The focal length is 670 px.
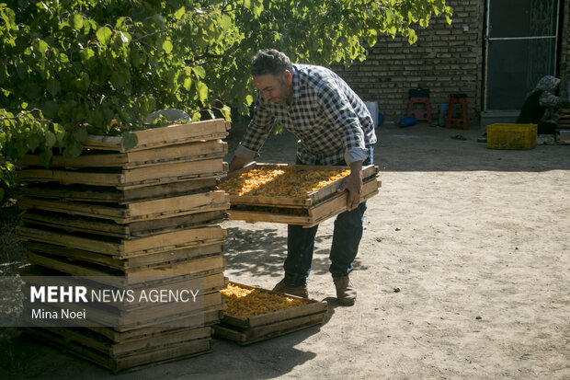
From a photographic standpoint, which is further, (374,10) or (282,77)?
(374,10)

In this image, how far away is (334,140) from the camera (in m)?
5.54

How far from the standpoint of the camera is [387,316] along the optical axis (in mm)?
5355

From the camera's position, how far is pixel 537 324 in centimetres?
506

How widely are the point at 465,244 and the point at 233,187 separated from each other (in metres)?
3.15

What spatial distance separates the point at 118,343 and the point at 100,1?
2220 mm

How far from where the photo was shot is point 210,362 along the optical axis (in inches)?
176

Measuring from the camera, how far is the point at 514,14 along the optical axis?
22.0 meters

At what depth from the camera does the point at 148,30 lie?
14.0ft

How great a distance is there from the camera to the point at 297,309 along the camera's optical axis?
5.01 metres

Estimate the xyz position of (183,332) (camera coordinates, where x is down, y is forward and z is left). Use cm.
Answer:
(95, 451, 68)

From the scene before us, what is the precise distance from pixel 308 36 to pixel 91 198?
396cm

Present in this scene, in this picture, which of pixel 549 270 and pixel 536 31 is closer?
pixel 549 270

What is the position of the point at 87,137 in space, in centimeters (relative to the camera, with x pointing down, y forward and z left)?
(-33, 429, 125)

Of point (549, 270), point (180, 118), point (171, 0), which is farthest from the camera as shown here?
point (549, 270)

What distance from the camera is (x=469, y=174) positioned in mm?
11234

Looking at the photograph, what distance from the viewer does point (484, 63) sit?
17250 mm

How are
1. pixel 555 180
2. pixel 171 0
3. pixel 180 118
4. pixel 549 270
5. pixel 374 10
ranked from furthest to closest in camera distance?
pixel 555 180 → pixel 374 10 → pixel 549 270 → pixel 180 118 → pixel 171 0

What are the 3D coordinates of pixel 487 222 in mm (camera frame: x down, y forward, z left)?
(391, 8180, -2460)

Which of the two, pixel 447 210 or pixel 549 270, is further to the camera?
pixel 447 210

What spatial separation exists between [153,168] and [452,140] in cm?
1193

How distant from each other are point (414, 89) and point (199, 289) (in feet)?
45.1

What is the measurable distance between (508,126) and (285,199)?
10048 mm
